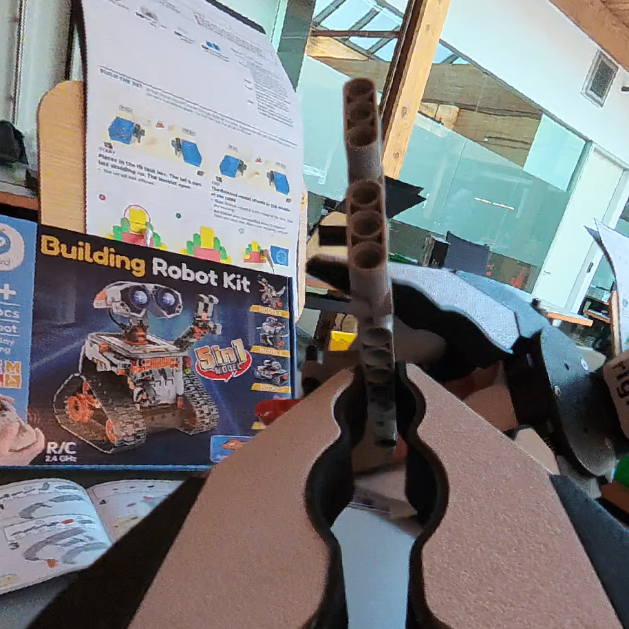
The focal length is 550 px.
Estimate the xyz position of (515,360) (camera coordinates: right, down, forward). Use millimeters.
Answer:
(90, 22, 236)

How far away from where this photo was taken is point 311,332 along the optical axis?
227.4 centimetres

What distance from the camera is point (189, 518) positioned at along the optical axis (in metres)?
0.086

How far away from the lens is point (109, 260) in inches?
23.01

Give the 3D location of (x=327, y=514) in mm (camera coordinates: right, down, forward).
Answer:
(3, 36, 94)

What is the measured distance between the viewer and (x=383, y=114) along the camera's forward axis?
3.657 m

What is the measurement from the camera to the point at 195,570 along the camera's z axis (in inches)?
2.97

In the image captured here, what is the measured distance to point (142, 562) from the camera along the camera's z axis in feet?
0.255

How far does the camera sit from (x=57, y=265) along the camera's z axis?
0.560 meters

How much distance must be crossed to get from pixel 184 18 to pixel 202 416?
50.0cm

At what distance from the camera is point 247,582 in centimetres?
7.2

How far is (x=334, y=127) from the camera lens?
4861mm

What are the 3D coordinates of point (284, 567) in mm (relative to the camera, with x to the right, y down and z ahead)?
(-4, 36, 74)
